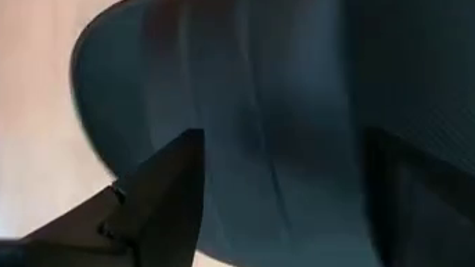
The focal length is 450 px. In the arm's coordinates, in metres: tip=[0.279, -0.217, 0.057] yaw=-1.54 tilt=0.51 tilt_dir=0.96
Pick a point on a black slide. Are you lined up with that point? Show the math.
Black slide: pixel (464, 39)
Where the gripper would land: (276, 146)
Offset right in the image: about 0.044 m
Offset up in the image: about 0.027 m
Image right, in the arm's axes = (cos(yaw), sin(yaw)) = (cos(-1.54), sin(-1.54)) = (0.031, -1.000)
Image up, in the arm's axes = (-sin(yaw), cos(yaw)) = (1.000, 0.031)
Move = offset right * image right + offset up * image up = 0.044 * (0.031, -1.000) + 0.027 * (1.000, 0.031) = (0.028, -0.043) m
New position = tip + move = (0.279, -0.217) + (0.028, -0.043) = (0.307, -0.260) m
Distance to move = sqrt(0.028^2 + (-0.043)^2) = 0.051 m
Lined up (within 0.02 m)? 0.051 >= 0.02, so no
